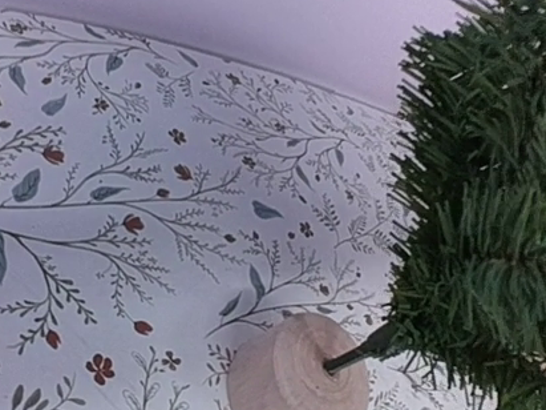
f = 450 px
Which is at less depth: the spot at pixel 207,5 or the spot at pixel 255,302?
The spot at pixel 255,302

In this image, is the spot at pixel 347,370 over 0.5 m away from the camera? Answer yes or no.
No

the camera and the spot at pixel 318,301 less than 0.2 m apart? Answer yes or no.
No

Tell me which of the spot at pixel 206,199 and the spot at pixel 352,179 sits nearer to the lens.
The spot at pixel 206,199

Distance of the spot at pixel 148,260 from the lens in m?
0.288 m

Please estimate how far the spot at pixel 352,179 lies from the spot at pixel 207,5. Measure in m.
0.257 m

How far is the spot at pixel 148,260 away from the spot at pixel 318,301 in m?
0.151 m

